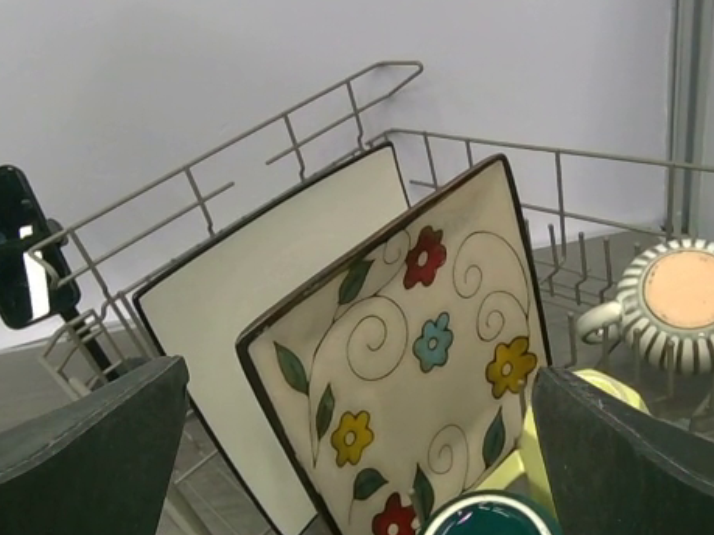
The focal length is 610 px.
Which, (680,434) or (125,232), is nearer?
(680,434)

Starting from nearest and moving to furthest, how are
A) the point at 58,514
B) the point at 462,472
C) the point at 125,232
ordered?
the point at 58,514, the point at 462,472, the point at 125,232

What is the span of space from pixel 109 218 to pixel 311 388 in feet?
1.914

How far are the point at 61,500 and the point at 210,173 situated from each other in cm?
69.9

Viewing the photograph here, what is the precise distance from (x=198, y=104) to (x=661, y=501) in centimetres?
70.8

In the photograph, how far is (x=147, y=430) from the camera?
0.407ft

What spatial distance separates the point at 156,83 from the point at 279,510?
1.661ft

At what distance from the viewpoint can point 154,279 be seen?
0.348 m

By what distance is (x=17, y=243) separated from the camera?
0.582 meters

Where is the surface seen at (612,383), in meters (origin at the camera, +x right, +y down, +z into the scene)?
(0.137, 0.063, 0.321)

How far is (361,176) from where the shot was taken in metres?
0.433

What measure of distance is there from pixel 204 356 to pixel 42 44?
0.501m

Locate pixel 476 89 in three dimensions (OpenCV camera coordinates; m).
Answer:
(0.135, -0.200, 0.695)

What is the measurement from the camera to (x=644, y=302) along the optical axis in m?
0.429

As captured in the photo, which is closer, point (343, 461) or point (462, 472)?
point (343, 461)

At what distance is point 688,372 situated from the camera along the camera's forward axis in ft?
1.373

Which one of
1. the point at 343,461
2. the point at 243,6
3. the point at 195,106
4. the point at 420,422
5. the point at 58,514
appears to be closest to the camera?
the point at 58,514

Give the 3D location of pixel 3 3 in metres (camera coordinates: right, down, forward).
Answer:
(-0.376, -0.280, 0.667)

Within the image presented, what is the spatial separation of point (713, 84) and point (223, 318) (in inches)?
22.04

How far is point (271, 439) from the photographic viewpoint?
411mm

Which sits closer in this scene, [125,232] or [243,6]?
[243,6]

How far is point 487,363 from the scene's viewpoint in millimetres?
412

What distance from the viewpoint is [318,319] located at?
311mm
